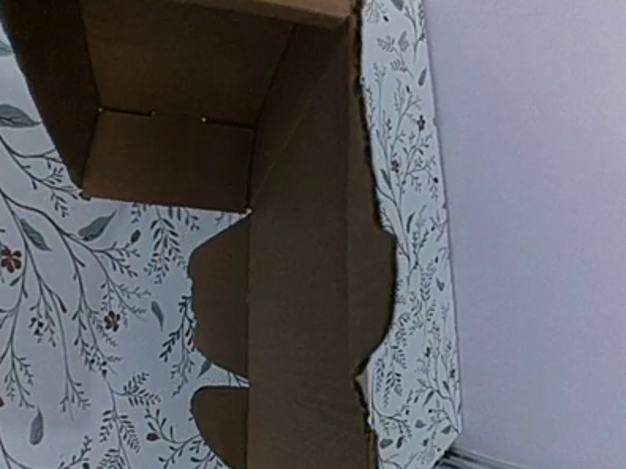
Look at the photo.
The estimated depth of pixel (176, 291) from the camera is 16.0 inches.
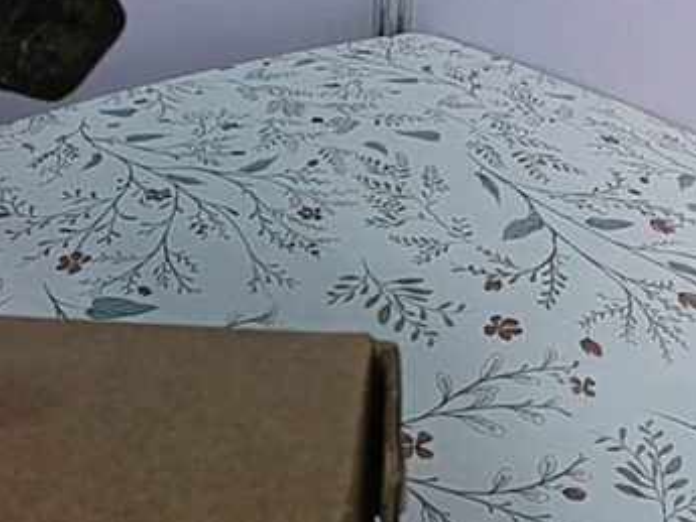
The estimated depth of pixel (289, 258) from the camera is 13.1 inches.
